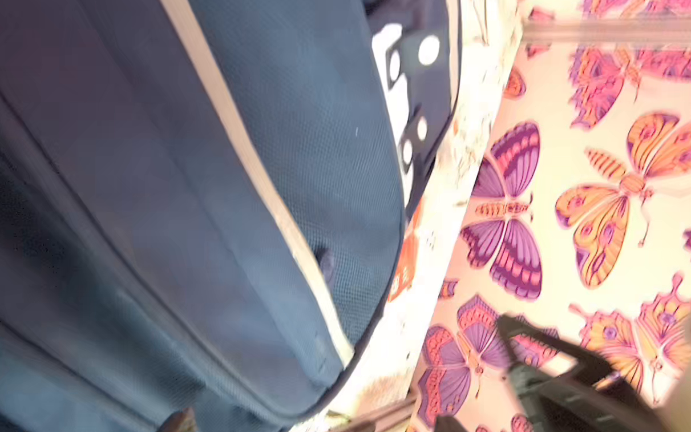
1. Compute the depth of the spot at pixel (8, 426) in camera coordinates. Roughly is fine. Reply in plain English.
12 centimeters or so.
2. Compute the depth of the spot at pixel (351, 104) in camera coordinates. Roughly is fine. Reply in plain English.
20 centimeters or so.
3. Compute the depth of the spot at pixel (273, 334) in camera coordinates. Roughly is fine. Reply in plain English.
17 centimeters or so.
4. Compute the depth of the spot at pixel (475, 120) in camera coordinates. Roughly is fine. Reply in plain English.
69 centimeters or so.
